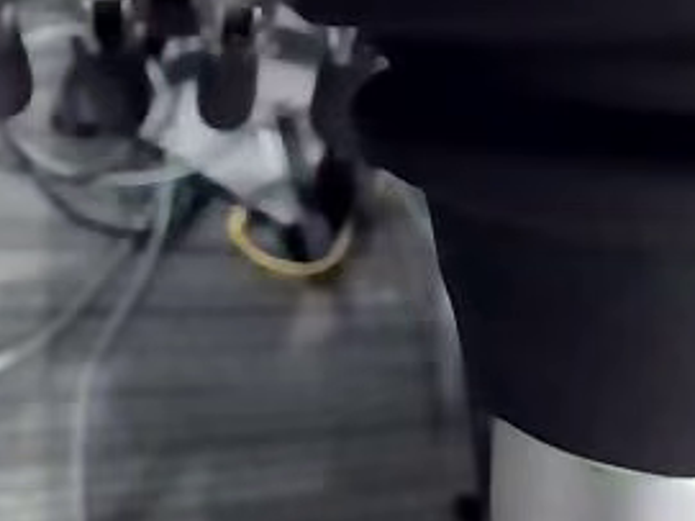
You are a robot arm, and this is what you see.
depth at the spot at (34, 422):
601 mm
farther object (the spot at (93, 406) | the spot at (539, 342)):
the spot at (93, 406)
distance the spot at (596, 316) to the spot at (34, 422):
603 mm
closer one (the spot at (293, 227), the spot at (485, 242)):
the spot at (485, 242)
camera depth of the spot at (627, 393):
85 mm
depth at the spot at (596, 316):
82 mm
